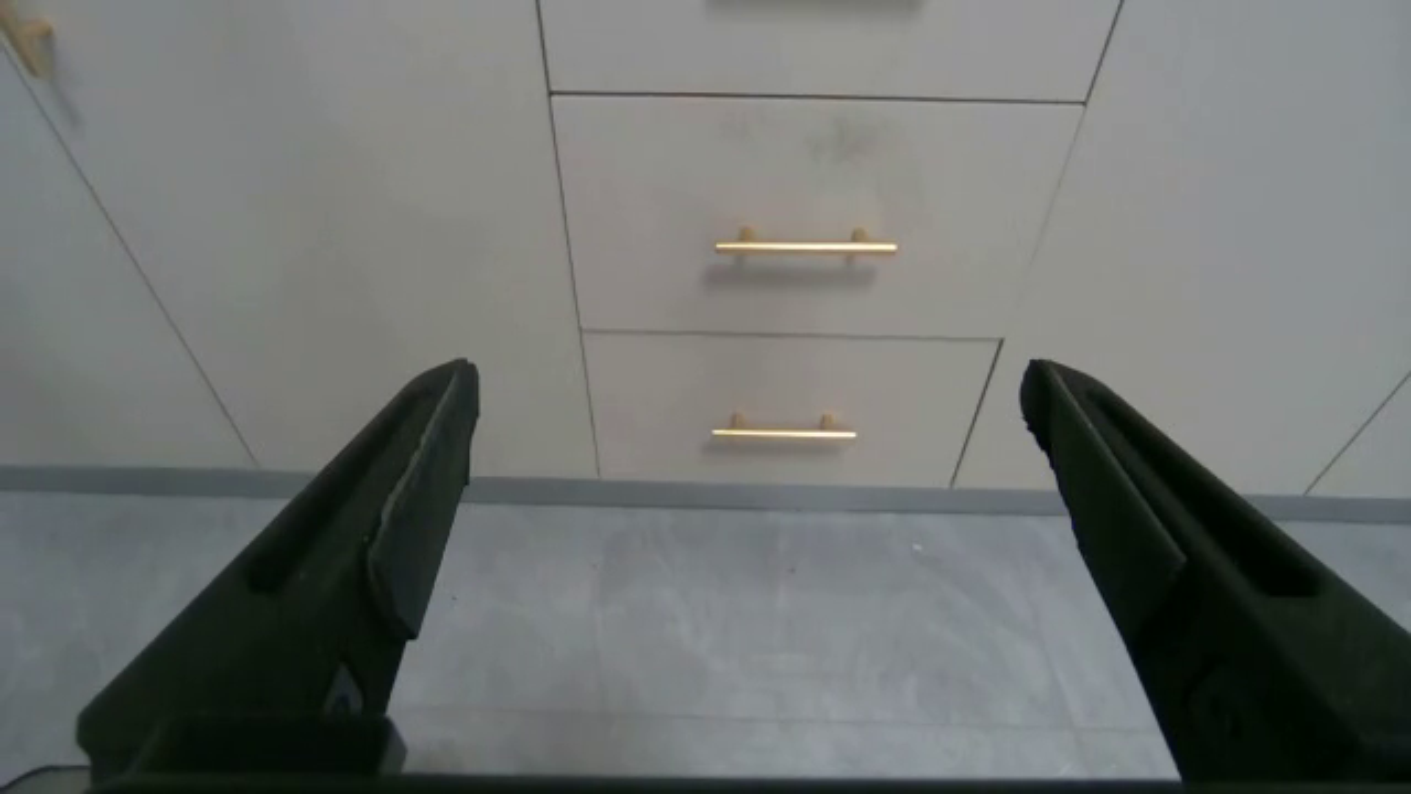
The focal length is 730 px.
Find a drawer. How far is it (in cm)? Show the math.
Location: (933, 175)
Opposite edges: (567, 212), (1041, 221)
Size in pixels = sqrt((1041 - 567)^2 + (221 - 212)^2) = 474 px
True size ≈ 41.2 cm
Distance from the camera = focal length * true size / size in pixels = 730 * 41.2 / 474 = 63.5 cm
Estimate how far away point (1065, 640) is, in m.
0.748
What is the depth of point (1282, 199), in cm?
61.5
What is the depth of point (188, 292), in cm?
69.0
